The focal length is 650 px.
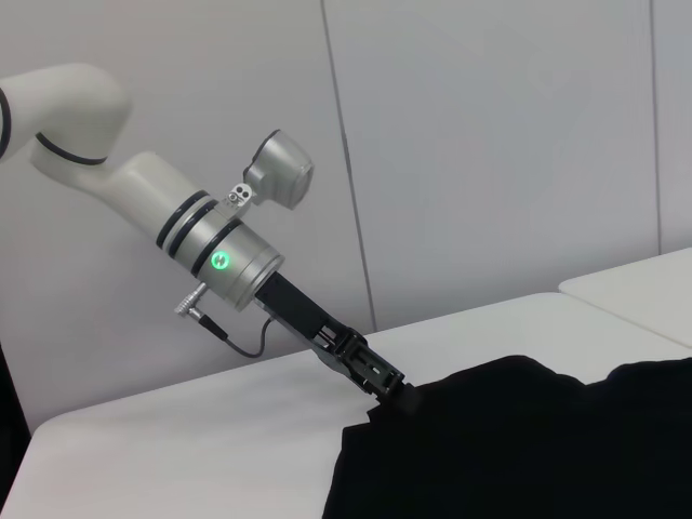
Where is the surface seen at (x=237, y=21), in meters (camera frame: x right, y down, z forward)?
(-0.117, -0.244, 0.669)

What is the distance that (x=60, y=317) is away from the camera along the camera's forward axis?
70.2cm

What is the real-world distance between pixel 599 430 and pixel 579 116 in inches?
17.44

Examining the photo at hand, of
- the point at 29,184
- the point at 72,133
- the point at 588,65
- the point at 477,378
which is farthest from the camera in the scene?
the point at 588,65

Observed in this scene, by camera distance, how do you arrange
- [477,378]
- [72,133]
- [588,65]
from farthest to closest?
[588,65], [477,378], [72,133]

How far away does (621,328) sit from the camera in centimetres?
63.5

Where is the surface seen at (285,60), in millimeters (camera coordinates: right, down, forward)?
(-70, -212, 691)

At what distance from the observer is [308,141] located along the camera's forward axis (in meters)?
0.721

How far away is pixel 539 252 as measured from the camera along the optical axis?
814 millimetres

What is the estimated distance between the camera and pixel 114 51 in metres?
0.651

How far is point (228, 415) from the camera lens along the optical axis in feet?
1.954

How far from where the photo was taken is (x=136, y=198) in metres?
0.451

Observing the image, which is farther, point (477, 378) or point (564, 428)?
point (477, 378)

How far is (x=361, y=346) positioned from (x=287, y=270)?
0.298m

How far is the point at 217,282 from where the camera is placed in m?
0.456

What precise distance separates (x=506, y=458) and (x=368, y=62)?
0.448 metres

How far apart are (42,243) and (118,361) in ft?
0.492

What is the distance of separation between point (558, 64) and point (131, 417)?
59.7 cm

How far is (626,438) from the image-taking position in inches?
17.54

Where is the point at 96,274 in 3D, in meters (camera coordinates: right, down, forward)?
(-0.272, 0.013, 0.700)

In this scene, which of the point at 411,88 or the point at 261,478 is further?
the point at 411,88

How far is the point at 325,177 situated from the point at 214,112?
13.8 cm

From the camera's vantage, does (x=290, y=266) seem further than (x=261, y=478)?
Yes
